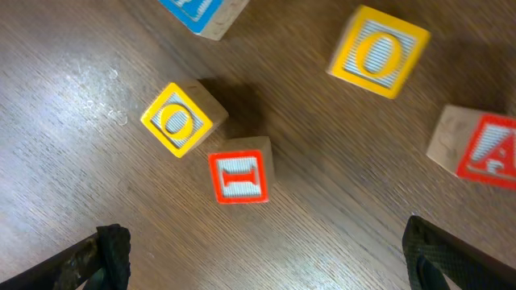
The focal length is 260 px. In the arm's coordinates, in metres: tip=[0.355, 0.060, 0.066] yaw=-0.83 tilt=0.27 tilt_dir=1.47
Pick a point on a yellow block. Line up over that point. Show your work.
Yellow block: at (382, 43)
Where the gripper would land: (273, 182)
Error right in the picture ≈ 0.046 m
Error up in the picture ≈ 0.071 m
Picture right, in the arm's axes = (cos(yaw), sin(yaw)) = (cos(-0.83), sin(-0.83)) = (0.675, -0.738)
Picture up, in the arm's axes = (-sin(yaw), cos(yaw)) = (0.738, 0.675)
Move = error right × picture right + error up × picture up = 0.046 × (0.675, -0.738) + 0.071 × (0.738, 0.675) = (0.083, 0.014) m
Target = tip + move = (0.355, 0.060) + (0.083, 0.014) = (0.438, 0.074) m
Distance to move = √(0.083² + 0.014²) = 0.084 m
Already lined up (within 0.02 m)? 0.084 ≥ 0.02, so no
